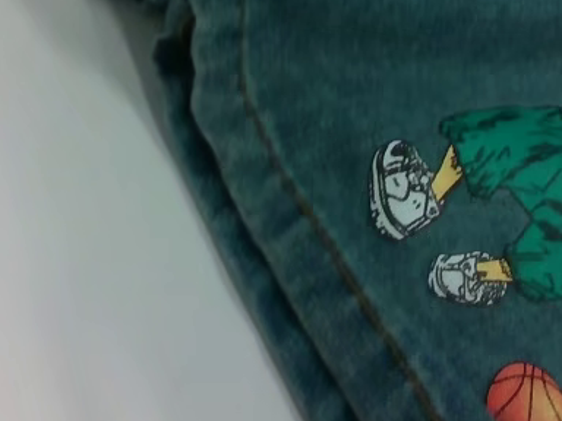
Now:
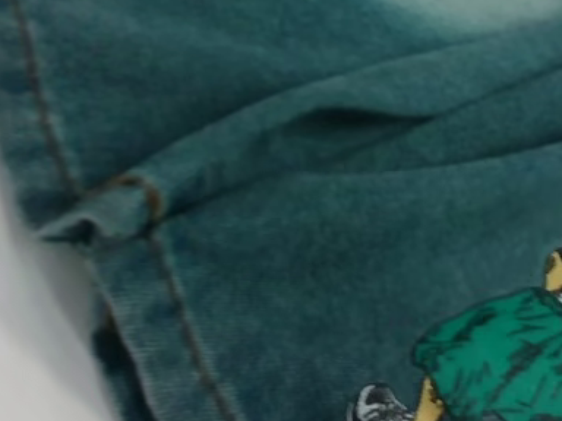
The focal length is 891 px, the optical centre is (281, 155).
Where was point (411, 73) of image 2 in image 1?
out of view
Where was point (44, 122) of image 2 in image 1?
out of view
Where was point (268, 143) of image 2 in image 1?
out of view
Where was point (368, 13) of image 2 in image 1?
out of view
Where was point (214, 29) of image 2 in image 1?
out of view
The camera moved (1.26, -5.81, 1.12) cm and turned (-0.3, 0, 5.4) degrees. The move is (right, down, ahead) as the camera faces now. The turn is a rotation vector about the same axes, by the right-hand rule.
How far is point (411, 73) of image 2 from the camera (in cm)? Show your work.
In image 1: out of view, so can't triangulate
Depth by eye ≈ 27.0 cm
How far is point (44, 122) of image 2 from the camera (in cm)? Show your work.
In image 1: out of view, so can't triangulate
Depth by eye ≈ 22.6 cm
